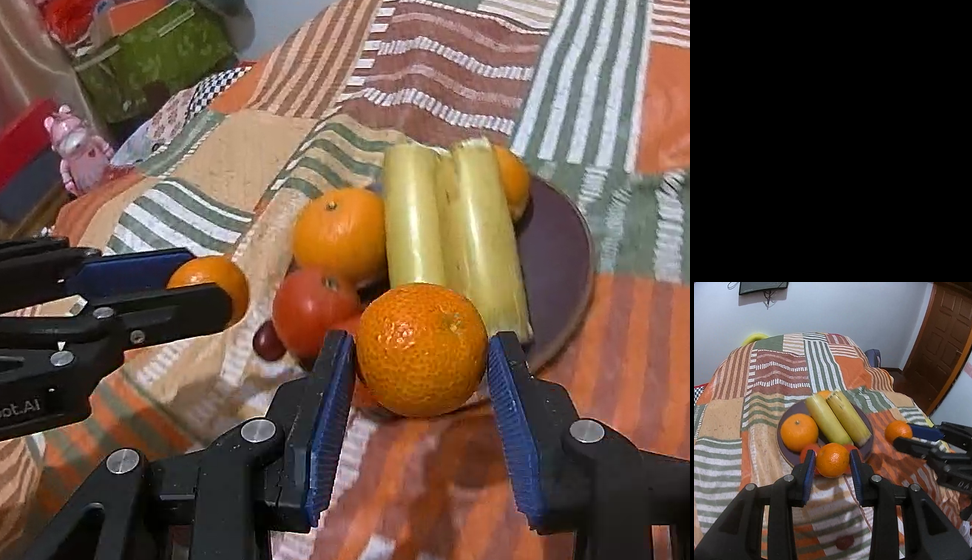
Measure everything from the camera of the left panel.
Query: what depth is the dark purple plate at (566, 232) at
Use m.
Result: 0.247 m
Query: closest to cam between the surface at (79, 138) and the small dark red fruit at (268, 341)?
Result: The small dark red fruit at (268, 341)
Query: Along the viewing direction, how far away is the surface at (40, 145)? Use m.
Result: 0.865 m
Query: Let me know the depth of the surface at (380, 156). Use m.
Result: 0.372 m
